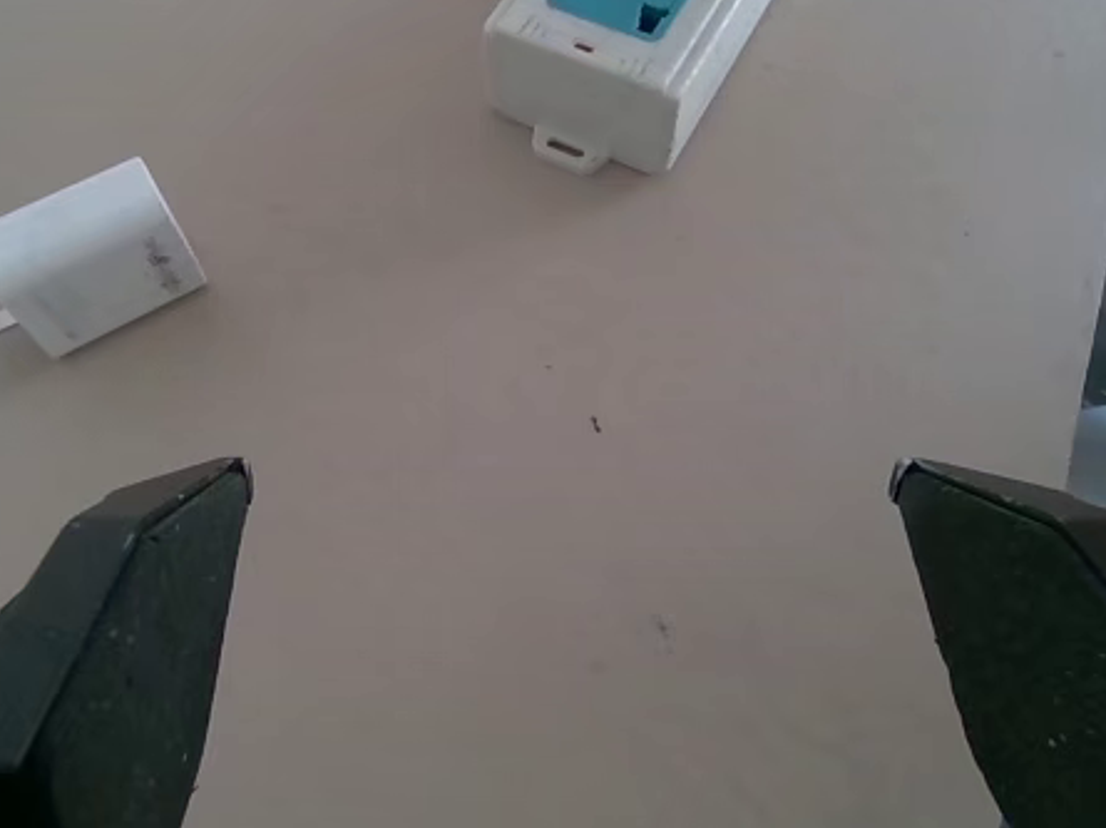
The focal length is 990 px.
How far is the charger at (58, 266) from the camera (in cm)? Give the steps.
Physical span: about 3.7 cm
Endpoints: (28, 205), (95, 338)
Span in pixels = sqrt((95 - 28)^2 + (338 - 205)^2) = 149 px
Distance from the camera = focal length * physical span / span in pixels = 990 * 3.7 / 149 = 24.6 cm
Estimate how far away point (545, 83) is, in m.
0.256
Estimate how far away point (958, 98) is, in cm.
27.5
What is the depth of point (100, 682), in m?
0.067
